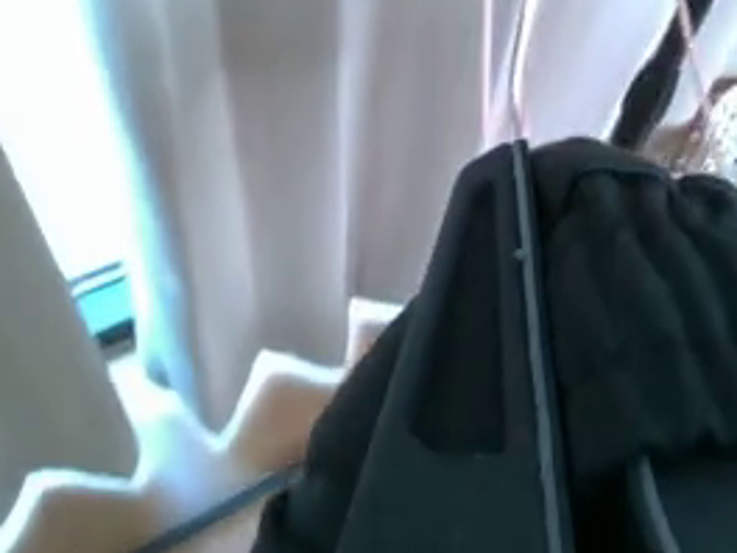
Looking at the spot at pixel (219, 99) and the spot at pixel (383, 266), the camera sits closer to the spot at pixel (219, 99).
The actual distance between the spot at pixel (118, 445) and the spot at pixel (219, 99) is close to 58.6 cm.
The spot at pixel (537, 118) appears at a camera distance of 114.4 cm.
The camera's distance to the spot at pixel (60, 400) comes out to 107.0 cm.
